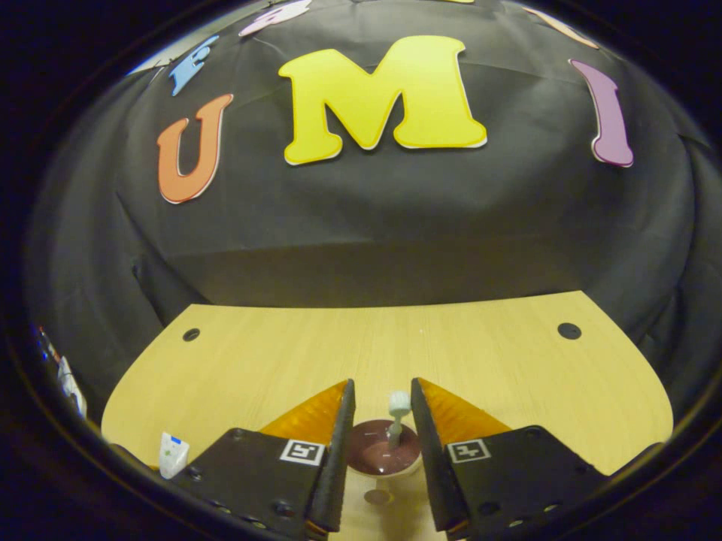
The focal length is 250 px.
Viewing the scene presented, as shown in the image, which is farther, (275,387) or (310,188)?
(310,188)

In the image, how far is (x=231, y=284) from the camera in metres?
0.513

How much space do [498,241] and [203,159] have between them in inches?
24.70

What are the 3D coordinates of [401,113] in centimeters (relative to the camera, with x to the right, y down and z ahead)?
(5.8, -29.3, 31.4)

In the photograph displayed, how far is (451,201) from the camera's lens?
0.353 meters

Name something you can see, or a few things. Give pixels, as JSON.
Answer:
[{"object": "toothbrush", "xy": [397, 415]}, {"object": "toothpaste", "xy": [172, 453]}, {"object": "cup", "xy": [383, 454]}]

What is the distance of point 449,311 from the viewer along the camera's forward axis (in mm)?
434

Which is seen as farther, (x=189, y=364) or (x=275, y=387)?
(x=189, y=364)

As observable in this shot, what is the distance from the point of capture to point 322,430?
0.079 metres

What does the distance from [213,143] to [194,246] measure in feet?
0.886

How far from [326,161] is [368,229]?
0.158 metres

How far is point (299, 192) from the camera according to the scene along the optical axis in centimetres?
40.6

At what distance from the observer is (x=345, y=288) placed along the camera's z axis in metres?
0.471

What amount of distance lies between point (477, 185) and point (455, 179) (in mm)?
38

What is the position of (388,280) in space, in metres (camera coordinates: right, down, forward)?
(0.051, 0.021, 0.446)

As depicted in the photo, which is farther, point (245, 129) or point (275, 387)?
point (245, 129)

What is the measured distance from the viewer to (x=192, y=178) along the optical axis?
408 millimetres

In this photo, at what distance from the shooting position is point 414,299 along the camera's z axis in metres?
0.459
